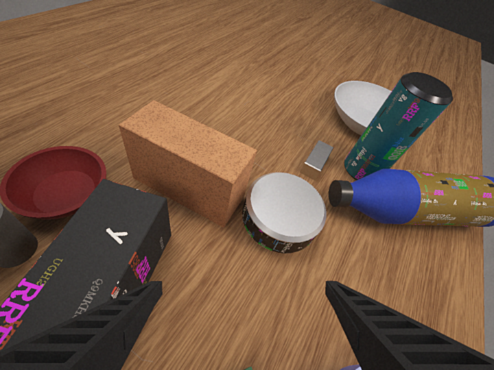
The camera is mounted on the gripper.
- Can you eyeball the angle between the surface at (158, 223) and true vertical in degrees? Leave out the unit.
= 0
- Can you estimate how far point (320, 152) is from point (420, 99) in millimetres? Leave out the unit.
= 123
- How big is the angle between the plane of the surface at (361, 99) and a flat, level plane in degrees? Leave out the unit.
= 42
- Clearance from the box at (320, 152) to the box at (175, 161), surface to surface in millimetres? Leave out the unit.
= 87
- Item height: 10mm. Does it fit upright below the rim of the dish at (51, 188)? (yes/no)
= yes
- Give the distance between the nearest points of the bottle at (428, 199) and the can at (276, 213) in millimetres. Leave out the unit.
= 16
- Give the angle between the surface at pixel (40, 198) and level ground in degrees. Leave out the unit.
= 0
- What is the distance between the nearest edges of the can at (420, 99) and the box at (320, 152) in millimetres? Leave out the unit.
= 22
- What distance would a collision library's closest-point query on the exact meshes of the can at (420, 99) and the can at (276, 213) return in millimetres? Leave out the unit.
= 85
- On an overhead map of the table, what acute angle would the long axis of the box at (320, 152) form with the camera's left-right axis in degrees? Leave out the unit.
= 60
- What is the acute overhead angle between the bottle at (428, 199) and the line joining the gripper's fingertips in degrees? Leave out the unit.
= 4
